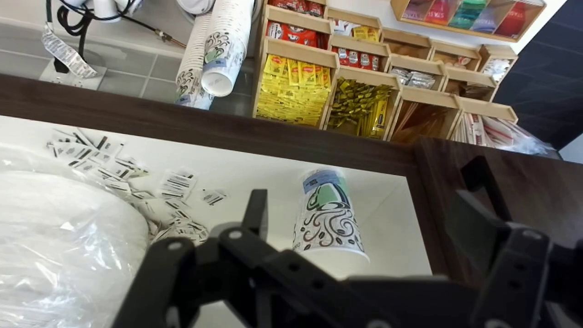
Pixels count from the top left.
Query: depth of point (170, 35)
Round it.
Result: 88 centimetres
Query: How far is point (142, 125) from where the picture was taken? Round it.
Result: 37 centimetres
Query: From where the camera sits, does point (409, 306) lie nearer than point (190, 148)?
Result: Yes
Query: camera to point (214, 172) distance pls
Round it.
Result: 41 centimetres
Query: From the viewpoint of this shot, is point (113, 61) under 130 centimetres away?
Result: Yes
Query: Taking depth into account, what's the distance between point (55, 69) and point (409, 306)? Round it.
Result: 94 centimetres
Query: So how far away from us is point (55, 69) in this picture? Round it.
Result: 78 centimetres
